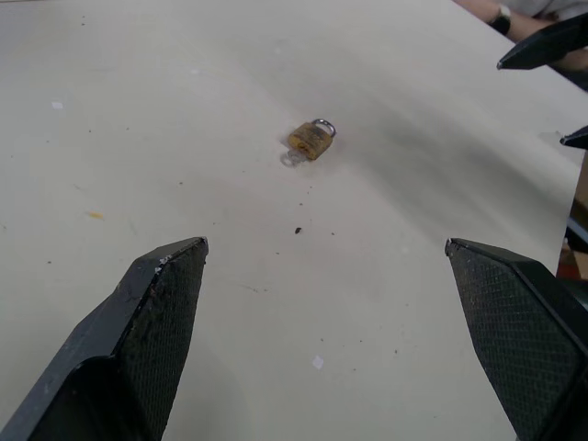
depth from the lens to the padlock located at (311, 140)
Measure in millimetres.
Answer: Approx. 237 millimetres
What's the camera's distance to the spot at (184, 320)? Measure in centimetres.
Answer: Approx. 8.3 centimetres
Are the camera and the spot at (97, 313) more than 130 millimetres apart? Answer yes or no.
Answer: No
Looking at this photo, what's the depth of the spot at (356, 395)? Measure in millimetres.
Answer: Approx. 152 millimetres
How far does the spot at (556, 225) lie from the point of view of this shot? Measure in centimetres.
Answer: Approx. 29.6 centimetres
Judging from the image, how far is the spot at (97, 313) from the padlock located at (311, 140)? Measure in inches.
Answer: Approx. 7.6 inches
